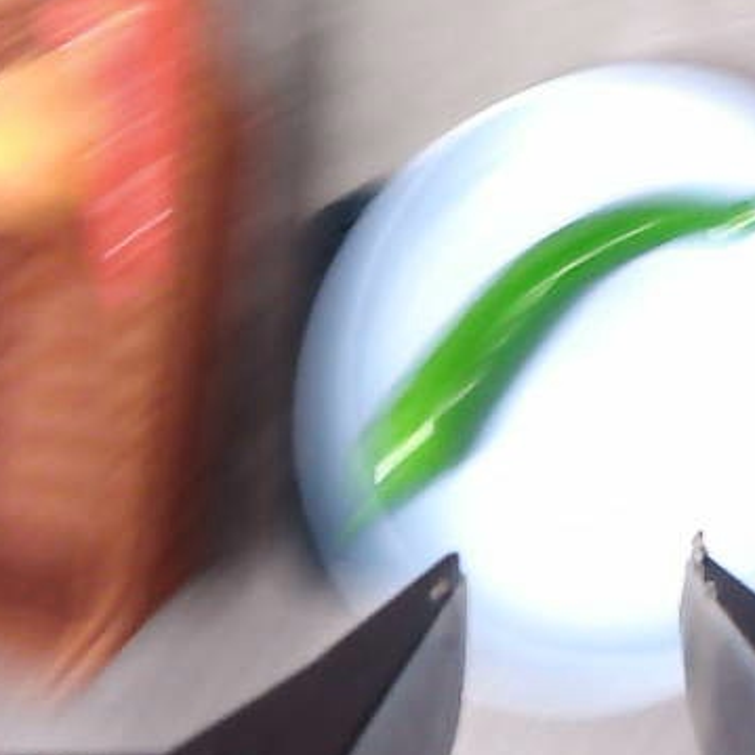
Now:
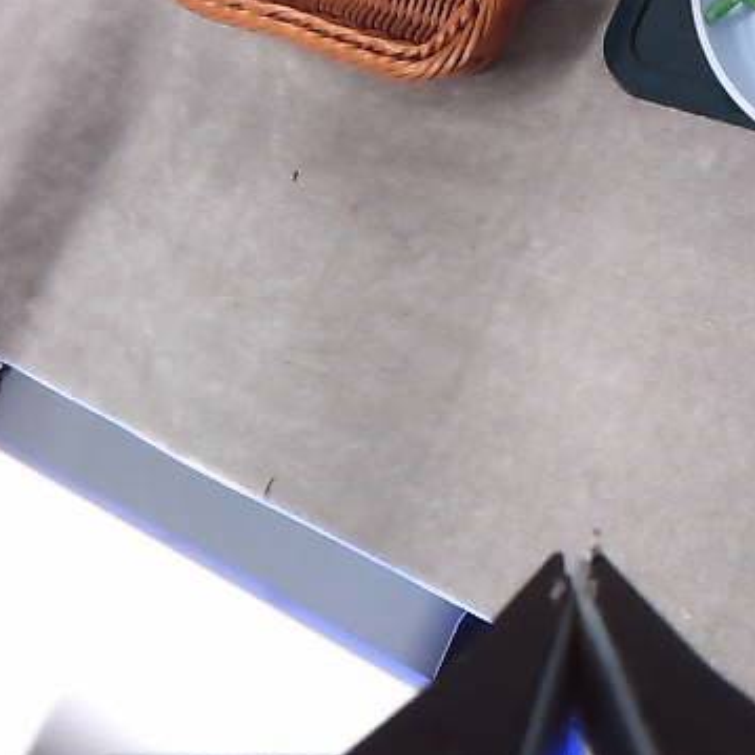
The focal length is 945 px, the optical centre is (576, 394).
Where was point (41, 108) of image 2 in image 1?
out of view
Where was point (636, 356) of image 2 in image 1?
out of view
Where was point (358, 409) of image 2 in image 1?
out of view
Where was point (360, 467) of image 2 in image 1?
out of view
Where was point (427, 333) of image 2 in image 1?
out of view
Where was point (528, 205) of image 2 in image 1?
hidden
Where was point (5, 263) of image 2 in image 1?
out of view
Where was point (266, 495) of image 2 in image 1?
out of view
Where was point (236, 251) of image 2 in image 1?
out of view
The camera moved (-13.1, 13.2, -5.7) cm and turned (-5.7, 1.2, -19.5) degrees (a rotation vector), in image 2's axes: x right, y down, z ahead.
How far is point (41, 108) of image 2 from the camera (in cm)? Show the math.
Same point in image 1: out of view, so can't triangulate
Estimated depth ≈ 57.0 cm
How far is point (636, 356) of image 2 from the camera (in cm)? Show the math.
Same point in image 1: out of view, so can't triangulate
Estimated depth ≈ 39.6 cm
